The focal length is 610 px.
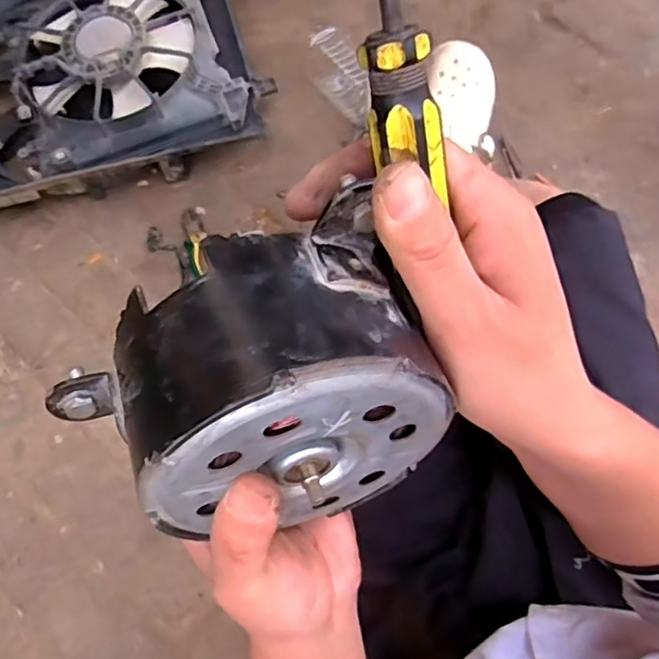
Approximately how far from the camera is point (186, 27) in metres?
1.13

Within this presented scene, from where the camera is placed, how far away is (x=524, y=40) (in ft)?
4.15

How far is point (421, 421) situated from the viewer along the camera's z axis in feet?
0.67

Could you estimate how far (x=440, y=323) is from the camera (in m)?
0.20

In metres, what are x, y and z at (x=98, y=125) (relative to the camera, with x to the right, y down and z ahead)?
(-0.400, -0.344, 1.075)

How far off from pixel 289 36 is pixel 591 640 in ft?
4.18

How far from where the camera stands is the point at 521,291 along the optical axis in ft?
0.66

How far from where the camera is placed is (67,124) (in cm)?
108.0

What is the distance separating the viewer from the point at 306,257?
191 millimetres

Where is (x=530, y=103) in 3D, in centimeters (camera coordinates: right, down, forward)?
(37.7, -41.6, 119.3)

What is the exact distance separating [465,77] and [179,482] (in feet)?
2.74

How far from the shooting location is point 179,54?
1.11m

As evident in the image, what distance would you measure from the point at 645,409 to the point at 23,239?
104.6cm

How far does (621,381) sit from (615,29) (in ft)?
3.46

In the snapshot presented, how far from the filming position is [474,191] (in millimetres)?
203

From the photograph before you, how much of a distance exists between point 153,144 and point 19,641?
0.83 metres

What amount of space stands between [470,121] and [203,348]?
2.651 feet

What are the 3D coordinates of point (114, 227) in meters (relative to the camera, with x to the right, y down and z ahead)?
(-0.392, -0.177, 1.116)
